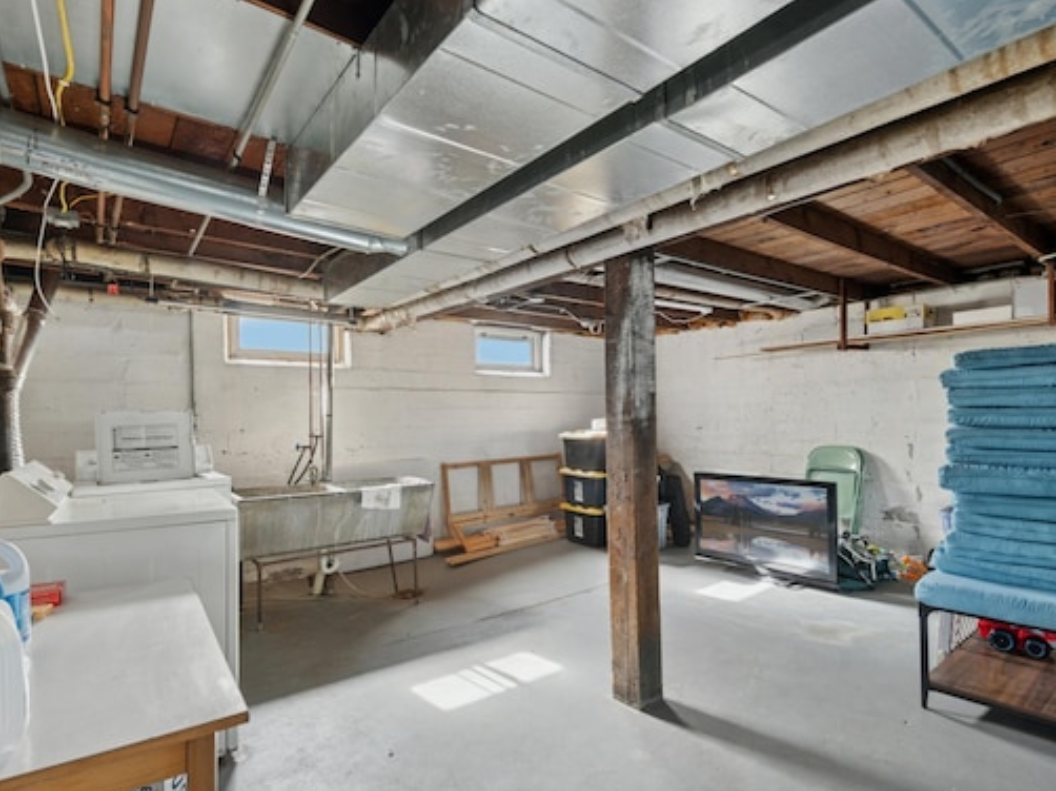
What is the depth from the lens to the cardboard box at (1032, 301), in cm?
361.0
